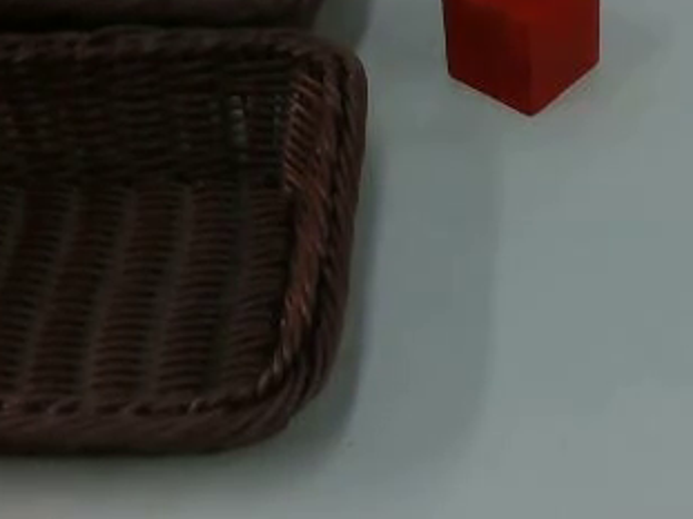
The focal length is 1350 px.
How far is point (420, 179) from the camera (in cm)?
57.0
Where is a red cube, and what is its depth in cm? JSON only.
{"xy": [524, 10], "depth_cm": 56.2}
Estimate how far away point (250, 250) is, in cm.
52.7
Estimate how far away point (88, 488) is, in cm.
47.3
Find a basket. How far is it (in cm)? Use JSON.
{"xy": [67, 243], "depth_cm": 53.4}
